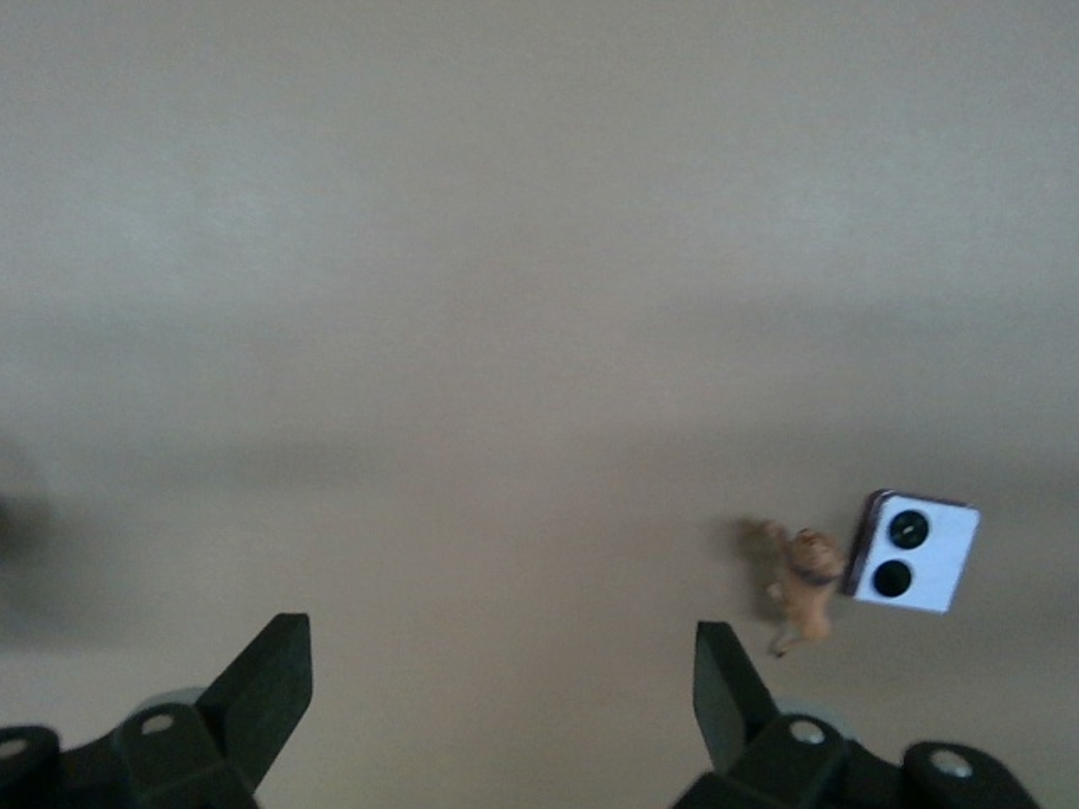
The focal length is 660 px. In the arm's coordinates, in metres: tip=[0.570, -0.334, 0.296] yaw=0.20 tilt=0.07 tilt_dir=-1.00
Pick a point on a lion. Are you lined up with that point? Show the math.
Lion: pixel (805, 582)
Going straight down, the gripper lands at: (519, 431)
Error right in the picture ≈ 0.189 m
Error up in the picture ≈ -0.098 m
Picture right, in the arm's axes = (cos(yaw), sin(yaw)) = (cos(0.20), sin(0.20)) = (0.980, 0.199)
Picture up, in the arm's axes = (-sin(yaw), cos(yaw)) = (-0.199, 0.980)
Move = error right × picture right + error up × picture up = 0.189 × (0.980, 0.199) + (-0.098) × (-0.199, 0.980) = (0.205, -0.058) m
Target = tip + move = (0.570, -0.334) + (0.205, -0.058) = (0.775, -0.392) m
Distance to move = √(0.205² + (-0.058)²) = 0.213 m
Lined up (within 0.02 m)? 0.213 ≥ 0.02, so no
